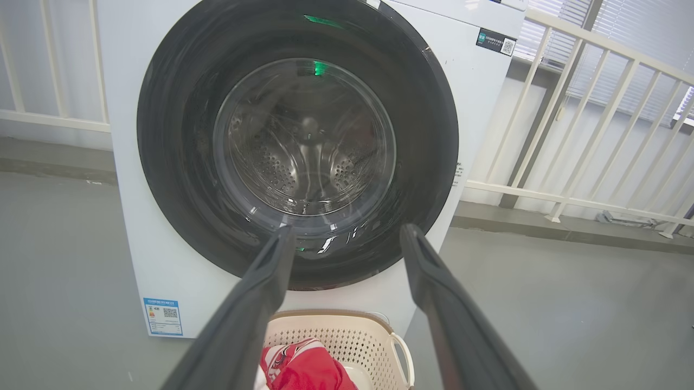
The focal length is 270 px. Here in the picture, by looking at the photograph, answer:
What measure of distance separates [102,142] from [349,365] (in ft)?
5.51

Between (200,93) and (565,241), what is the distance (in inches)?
82.69

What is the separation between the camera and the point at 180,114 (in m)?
0.38

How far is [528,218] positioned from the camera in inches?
67.49

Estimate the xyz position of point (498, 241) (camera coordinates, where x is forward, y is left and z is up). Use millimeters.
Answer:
(1470, -840, -176)

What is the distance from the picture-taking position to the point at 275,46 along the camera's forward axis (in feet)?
1.18

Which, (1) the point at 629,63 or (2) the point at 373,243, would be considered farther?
(1) the point at 629,63

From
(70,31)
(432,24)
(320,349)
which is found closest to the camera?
(432,24)

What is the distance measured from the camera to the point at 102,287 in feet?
2.30

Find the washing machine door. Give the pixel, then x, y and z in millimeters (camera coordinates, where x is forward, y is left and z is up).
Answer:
(298,143), at (492, 93, 124)

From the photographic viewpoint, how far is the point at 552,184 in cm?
175.2

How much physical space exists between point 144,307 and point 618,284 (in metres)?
1.95

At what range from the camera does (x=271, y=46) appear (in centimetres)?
36.0

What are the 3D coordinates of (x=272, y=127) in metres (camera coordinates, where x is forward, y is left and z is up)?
(0.472, 0.135, 0.149)

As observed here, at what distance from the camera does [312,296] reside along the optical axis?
584 mm

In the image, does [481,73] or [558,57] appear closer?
[481,73]

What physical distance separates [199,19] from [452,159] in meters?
0.41

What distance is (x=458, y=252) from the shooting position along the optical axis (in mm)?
1275
